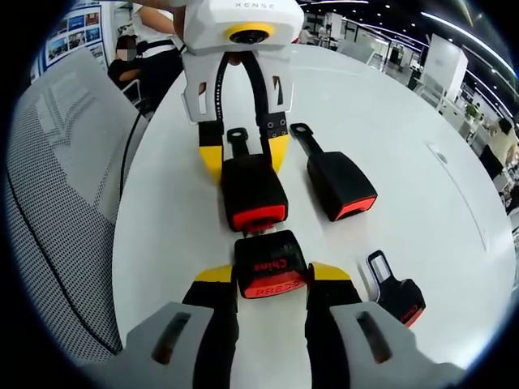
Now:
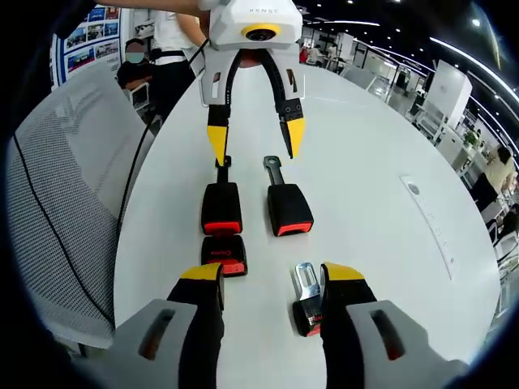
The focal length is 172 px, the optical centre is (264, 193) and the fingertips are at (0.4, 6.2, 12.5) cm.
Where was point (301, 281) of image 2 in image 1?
[374, 277]
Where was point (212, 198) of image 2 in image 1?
[235, 180]
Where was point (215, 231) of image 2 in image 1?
[249, 223]
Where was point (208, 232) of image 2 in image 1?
[237, 227]
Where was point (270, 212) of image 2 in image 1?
[317, 190]
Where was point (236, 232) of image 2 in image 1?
[280, 222]
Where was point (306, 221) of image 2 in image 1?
[368, 197]
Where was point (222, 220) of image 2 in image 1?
[258, 206]
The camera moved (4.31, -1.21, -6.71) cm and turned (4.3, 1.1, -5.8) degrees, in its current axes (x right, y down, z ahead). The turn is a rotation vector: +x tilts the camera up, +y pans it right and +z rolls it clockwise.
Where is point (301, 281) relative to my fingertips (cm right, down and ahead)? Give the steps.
Match in image 1: (374, 277)
Lens distortion: too large to triangulate
Depth ≈ 18.5 cm
Right of the camera ≈ 4.4 cm
Down from the camera ≈ 10.7 cm
Offset = (right, down, depth) − fingertips = (4.4, 10.7, 18.5) − (0.4, 6.2, 12.5) = (4.0, 4.5, 6.0) cm
Would closing now pinch that exact spot? no
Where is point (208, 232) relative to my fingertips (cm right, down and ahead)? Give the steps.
Match in image 1: (237, 227)
Lens distortion: too large to triangulate
Depth ≈ 20.3 cm
Right of the camera ≈ -7.0 cm
Down from the camera ≈ 4.9 cm
Offset = (right, down, depth) − fingertips = (-7.0, 4.9, 20.3) − (0.4, 6.2, 12.5) = (-7.4, -1.3, 7.8) cm
Would closing now pinch that exact spot? no
